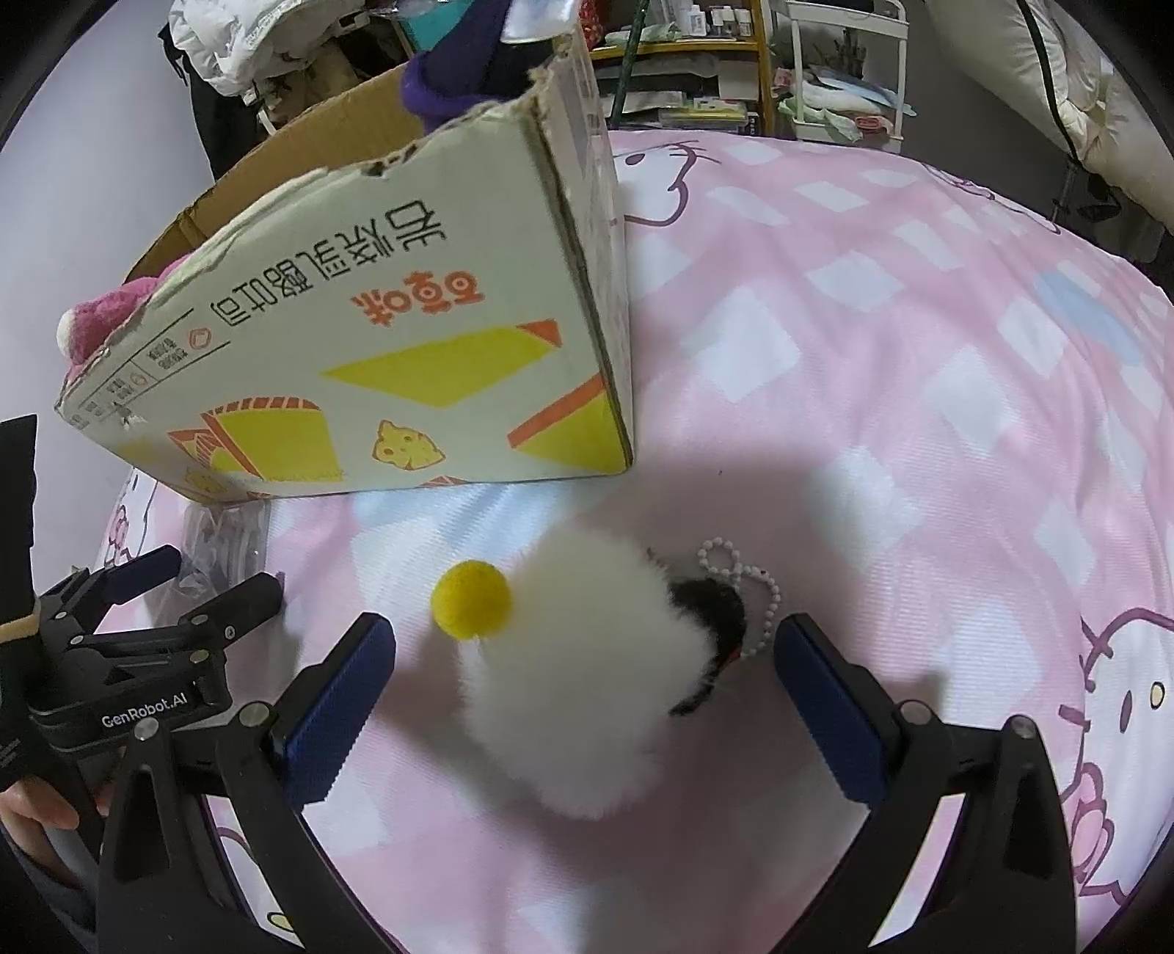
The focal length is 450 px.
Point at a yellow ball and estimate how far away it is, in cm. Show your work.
Pixel: (470, 597)
Opposite edges: (463, 561), (477, 636)
Apparent size = sqrt((477 - 463)^2 + (636 - 561)^2) = 76 px
Actual size: about 1.5 cm
Distance = focal length * actual size / apparent size = 450 * 1.5 / 76 = 8.9 cm
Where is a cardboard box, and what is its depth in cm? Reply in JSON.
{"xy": [413, 316], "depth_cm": 7.8}
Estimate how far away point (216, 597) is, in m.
0.125
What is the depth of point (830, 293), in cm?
15.1
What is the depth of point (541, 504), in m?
0.144
